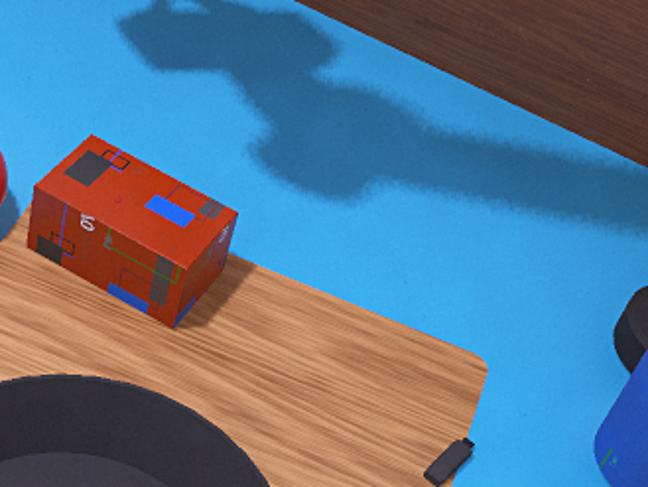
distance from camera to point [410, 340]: 97.8 cm.
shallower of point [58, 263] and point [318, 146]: Point [58, 263].
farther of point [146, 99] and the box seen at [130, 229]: Point [146, 99].
